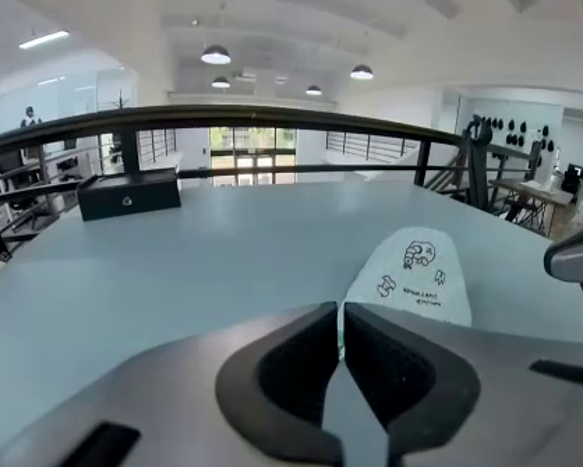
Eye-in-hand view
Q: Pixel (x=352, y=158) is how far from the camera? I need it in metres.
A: 5.881 metres
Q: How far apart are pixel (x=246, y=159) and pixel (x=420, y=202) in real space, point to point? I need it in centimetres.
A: 697.0 centimetres
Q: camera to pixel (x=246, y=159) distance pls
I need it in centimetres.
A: 685.4 centimetres
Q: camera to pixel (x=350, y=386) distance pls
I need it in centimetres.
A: 16.5 centimetres
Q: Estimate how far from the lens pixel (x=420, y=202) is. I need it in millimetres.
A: 592 millimetres
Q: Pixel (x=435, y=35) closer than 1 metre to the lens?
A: nope
